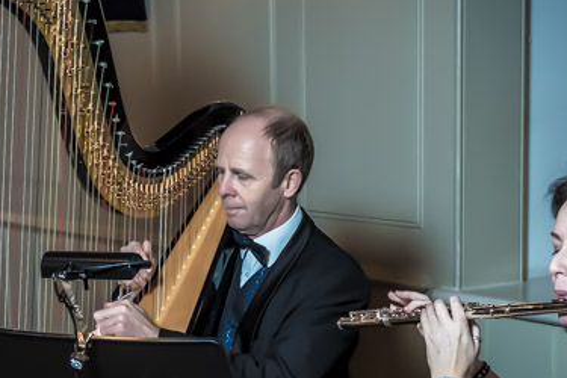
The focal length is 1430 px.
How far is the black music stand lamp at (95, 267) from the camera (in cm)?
205.5
